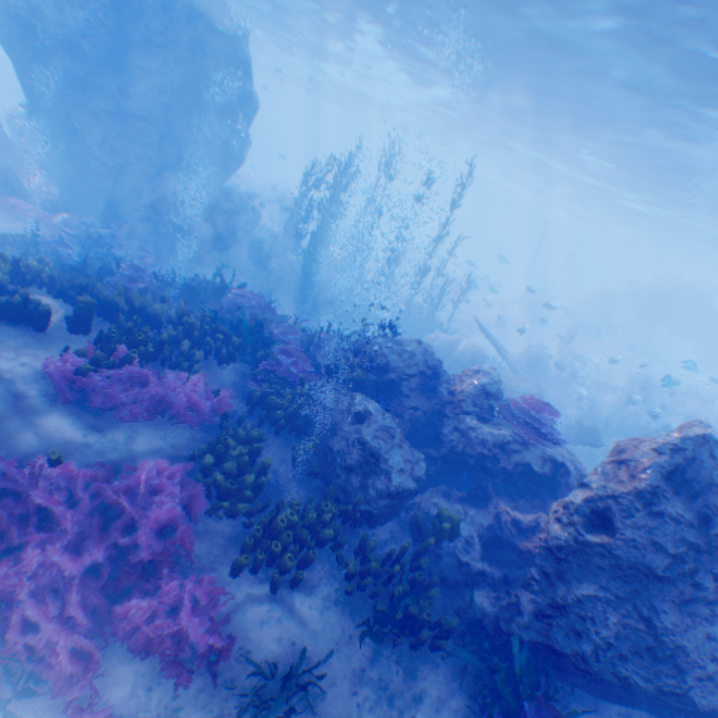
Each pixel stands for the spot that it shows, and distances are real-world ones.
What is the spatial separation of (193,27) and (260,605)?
21692 mm

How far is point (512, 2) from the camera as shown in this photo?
16795mm

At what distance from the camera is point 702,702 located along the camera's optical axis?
5.80 metres

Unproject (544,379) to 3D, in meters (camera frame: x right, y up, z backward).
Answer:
(9.87, -1.25, -25.44)

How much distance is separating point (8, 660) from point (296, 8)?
104 feet

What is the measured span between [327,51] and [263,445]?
111 ft

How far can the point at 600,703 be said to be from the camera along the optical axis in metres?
6.89

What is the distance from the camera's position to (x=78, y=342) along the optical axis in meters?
8.52

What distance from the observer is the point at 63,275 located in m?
11.7

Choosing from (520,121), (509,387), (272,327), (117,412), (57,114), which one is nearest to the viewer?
(117,412)

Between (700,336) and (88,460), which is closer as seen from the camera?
(88,460)

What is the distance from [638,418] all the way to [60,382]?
2797 centimetres

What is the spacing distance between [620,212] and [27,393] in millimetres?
50282

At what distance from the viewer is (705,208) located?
102ft

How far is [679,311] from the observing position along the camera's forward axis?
127 ft

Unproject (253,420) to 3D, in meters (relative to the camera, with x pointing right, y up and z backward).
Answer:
(-1.97, -1.18, -8.84)

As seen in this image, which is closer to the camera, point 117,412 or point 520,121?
point 117,412

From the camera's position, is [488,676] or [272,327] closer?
[488,676]

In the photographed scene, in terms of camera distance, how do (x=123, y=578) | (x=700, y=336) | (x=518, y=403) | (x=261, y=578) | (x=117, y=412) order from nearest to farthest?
1. (x=123, y=578)
2. (x=261, y=578)
3. (x=117, y=412)
4. (x=518, y=403)
5. (x=700, y=336)

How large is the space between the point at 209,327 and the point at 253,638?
5978 mm

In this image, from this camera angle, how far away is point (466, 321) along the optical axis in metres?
38.7

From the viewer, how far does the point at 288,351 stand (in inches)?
389

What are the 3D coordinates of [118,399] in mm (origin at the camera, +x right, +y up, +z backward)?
(-3876, -690, -7689)
